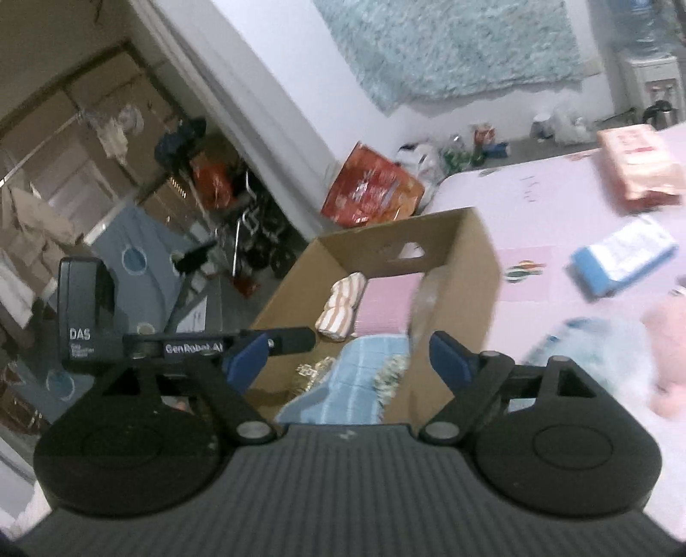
| pixel of the box | (386,300) |
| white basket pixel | No white basket in this image. |
| lens-to-point (180,67) distance | 144.0cm. |
